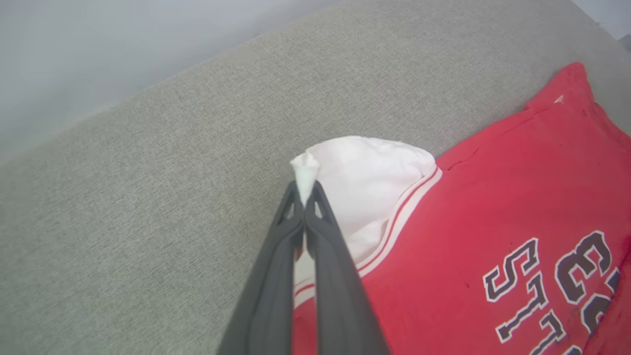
**Find out if the point at 121,139 is farther than 17 cm from the camera
Reply YES or NO.**
YES.

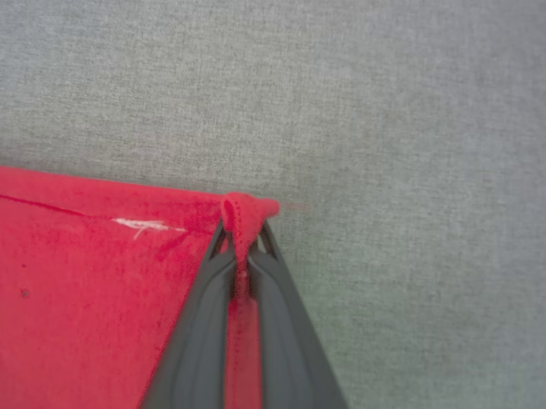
**Find out if the point at 524,196 is farther than 23 cm from the camera
Reply YES or NO.**
NO.

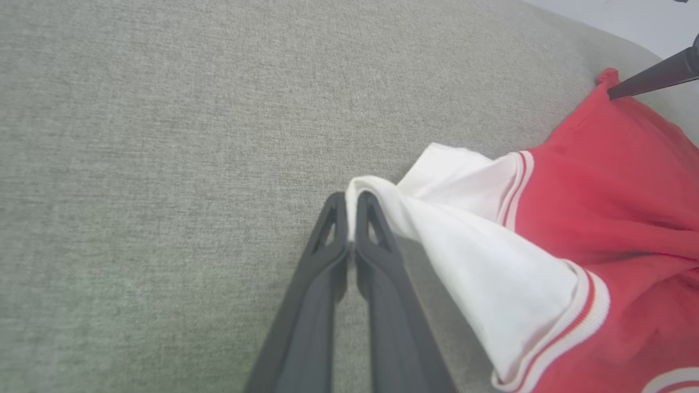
**Find out if the point at 109,288 is farther than 7 cm from the camera
Reply YES or NO.**
YES.

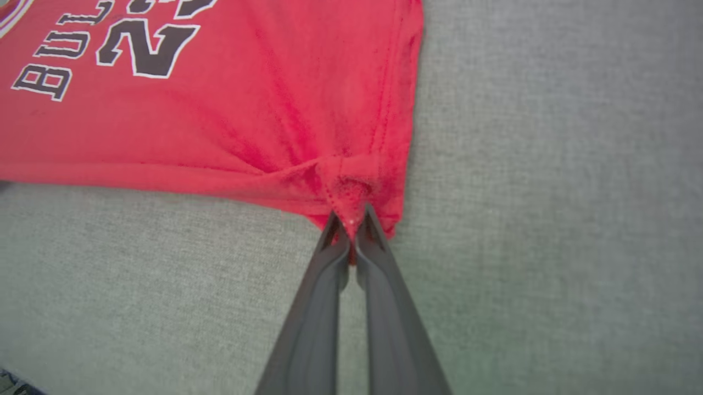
**Find out if the point at 97,318 is farther than 30 cm from the camera
Reply YES or NO.**
NO.

